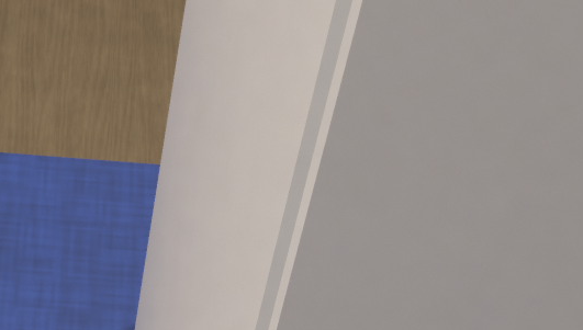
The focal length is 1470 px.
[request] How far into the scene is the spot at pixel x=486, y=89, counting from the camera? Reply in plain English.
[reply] The camera is 32.0cm from the spot at pixel x=486, y=89.
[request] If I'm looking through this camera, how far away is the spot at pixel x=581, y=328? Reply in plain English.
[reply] Depth: 38.0cm.
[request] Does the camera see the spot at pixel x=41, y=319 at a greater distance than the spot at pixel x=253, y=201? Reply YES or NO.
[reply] YES
